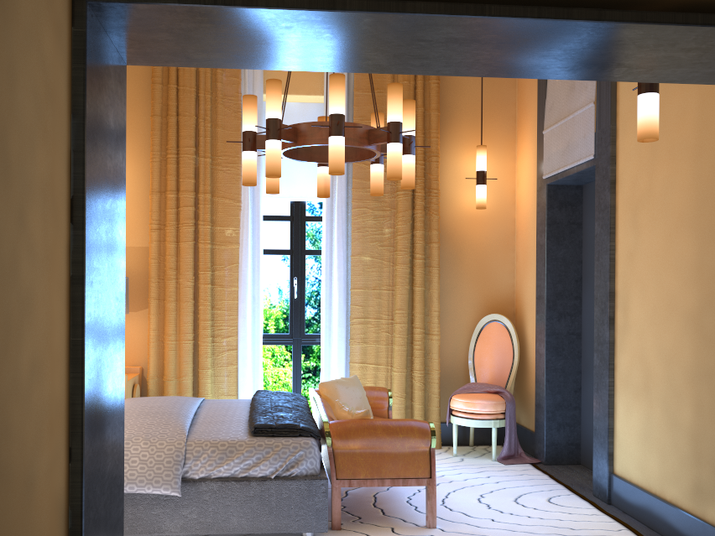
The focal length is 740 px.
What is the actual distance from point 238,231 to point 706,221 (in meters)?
3.62

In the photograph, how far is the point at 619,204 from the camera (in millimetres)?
4673

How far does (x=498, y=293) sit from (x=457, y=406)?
46.9 inches

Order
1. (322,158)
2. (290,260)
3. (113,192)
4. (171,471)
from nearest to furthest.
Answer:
(113,192) < (171,471) < (322,158) < (290,260)

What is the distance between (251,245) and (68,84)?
4.21 meters

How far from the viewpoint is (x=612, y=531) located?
4085 mm

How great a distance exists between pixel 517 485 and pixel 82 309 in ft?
12.5

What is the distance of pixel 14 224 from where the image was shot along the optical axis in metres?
1.58

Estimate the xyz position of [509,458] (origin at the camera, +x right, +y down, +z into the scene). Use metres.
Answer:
(1.20, 1.50, 5.85)

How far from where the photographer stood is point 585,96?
509cm

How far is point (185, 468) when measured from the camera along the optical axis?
12.4 feet

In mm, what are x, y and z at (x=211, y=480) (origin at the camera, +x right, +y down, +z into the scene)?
(-754, 1100, 3795)

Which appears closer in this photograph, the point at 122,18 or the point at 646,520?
the point at 122,18

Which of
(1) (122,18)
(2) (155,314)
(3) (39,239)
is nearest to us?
(3) (39,239)

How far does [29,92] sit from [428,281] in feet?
15.9

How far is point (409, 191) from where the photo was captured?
625cm

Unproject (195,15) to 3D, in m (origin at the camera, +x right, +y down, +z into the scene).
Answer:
(-0.47, -0.73, 2.17)

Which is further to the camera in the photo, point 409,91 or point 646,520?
point 409,91

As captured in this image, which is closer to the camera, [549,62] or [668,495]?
[549,62]

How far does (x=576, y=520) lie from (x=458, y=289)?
259cm

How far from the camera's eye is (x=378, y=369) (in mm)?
6267

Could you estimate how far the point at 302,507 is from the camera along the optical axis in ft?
12.6

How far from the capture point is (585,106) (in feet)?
16.6
